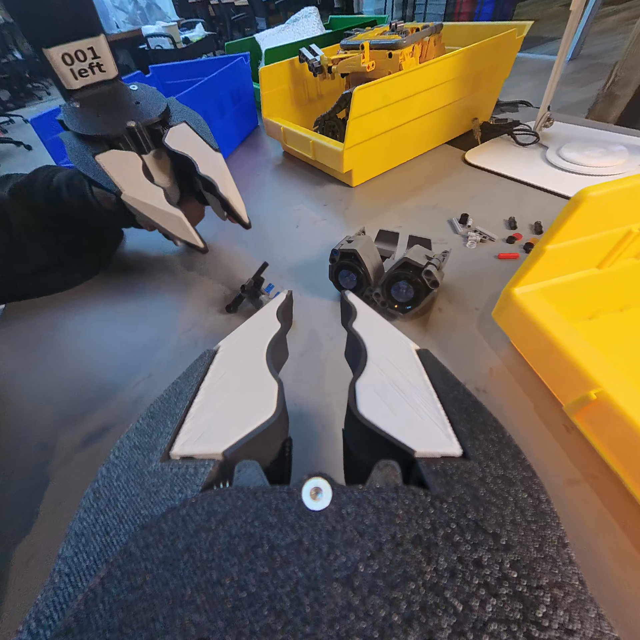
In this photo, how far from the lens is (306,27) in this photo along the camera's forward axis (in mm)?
546

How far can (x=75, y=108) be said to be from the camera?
0.19m

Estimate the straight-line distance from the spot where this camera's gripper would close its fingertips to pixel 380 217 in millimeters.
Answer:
189

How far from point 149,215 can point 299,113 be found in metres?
0.37

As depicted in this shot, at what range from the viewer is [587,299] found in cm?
16.9

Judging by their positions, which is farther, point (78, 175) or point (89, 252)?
point (89, 252)

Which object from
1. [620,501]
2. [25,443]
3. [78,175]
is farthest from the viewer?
[78,175]

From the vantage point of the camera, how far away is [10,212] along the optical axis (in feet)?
0.84

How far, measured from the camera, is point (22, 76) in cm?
391.6

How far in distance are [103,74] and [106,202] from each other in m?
0.10

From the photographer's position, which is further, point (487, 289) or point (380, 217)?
point (380, 217)

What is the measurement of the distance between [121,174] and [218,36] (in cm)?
601.3

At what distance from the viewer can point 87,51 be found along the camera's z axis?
183mm

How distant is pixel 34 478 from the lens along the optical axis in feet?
0.56

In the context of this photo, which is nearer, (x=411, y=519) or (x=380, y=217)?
(x=411, y=519)

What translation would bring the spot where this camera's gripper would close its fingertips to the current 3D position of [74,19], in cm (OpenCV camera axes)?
(-15.2, -17.2, 1.3)

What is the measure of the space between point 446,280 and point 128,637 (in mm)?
248

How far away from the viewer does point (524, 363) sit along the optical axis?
0.581ft

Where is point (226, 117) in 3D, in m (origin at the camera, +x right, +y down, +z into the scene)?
(-0.151, -0.327, 0.435)

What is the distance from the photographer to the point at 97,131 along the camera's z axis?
0.618 feet

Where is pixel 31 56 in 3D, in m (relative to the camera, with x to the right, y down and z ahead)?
(-4.124, -3.762, 3.834)

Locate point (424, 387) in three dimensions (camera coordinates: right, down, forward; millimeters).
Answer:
(31, 20, 79)

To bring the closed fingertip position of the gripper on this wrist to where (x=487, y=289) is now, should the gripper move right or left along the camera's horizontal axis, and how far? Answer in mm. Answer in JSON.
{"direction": "right", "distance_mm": 136}

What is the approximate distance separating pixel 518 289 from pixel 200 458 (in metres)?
0.17

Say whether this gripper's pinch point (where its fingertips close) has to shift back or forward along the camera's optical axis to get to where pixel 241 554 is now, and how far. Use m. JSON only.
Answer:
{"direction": "back", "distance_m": 0.109}

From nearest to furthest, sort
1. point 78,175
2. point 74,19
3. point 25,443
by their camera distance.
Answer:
point 74,19 < point 25,443 < point 78,175

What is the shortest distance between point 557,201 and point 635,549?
290 mm
